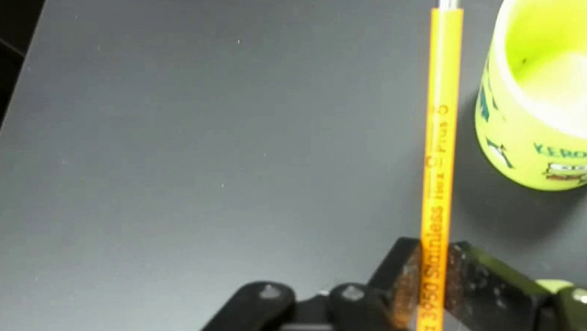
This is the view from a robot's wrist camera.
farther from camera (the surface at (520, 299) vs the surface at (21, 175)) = surface at (21, 175)
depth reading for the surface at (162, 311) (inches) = 13
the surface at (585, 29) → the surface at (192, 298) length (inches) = 10
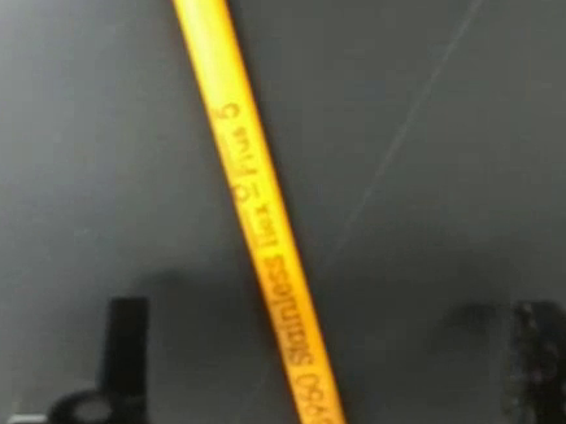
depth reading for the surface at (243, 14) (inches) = 6
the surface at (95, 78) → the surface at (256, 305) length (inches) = 2
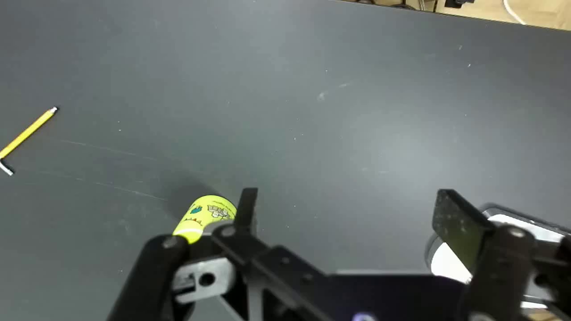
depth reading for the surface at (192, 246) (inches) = 5
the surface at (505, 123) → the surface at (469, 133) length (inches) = 2
